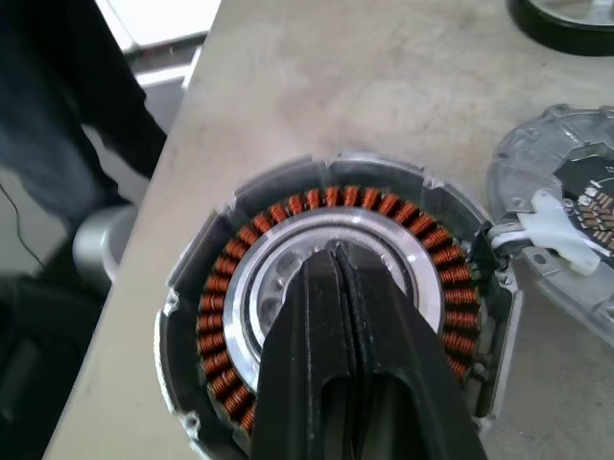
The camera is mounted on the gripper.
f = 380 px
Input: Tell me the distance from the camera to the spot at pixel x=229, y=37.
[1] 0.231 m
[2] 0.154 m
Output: 1
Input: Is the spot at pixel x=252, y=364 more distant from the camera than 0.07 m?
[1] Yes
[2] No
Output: 1
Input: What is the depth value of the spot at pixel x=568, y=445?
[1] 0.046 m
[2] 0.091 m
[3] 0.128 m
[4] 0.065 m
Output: 2
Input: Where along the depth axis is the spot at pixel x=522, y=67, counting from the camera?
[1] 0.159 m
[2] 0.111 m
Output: 1
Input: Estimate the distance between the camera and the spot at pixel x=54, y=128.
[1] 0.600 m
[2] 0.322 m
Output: 1
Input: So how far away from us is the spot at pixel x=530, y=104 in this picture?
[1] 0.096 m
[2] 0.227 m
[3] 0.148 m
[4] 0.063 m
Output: 3
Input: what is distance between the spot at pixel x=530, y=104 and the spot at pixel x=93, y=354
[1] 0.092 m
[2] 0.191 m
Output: 2
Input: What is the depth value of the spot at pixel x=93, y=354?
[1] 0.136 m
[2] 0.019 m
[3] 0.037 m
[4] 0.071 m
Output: 1
